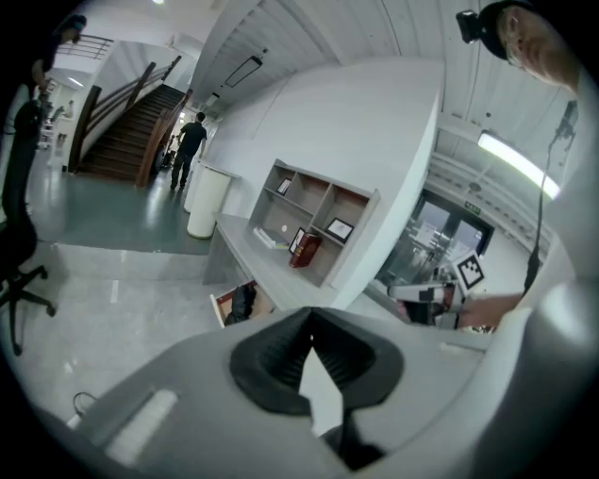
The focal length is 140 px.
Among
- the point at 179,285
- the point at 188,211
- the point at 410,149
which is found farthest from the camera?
the point at 188,211

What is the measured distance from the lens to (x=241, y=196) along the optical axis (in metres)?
1.725

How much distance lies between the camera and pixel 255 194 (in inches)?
60.28

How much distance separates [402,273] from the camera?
2829 millimetres

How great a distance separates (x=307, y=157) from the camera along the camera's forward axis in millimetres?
1104

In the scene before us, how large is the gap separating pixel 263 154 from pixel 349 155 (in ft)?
3.612

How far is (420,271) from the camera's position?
2571 millimetres

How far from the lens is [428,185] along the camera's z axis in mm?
2197

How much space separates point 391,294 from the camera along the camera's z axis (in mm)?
241

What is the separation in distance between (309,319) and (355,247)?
2.602ft

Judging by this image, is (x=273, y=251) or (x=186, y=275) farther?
(x=186, y=275)

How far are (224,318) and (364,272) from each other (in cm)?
97.9

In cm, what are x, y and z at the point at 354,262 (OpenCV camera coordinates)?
(33.0, 14.0, 81.7)

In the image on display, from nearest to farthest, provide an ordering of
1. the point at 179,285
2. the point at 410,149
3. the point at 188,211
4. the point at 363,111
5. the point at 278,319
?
the point at 278,319, the point at 410,149, the point at 363,111, the point at 179,285, the point at 188,211

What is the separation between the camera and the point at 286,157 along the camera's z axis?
126.4 cm

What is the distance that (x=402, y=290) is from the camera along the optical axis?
0.744ft

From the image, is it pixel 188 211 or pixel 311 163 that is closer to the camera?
pixel 311 163

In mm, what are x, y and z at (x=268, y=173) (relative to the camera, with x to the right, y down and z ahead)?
(-335, -709, 1419)

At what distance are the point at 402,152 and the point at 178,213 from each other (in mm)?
2515

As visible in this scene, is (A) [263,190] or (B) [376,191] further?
(A) [263,190]

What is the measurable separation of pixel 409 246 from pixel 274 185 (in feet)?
10.578

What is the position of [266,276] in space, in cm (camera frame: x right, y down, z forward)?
(-15.9, 17.9, 66.4)

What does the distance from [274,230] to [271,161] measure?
784mm
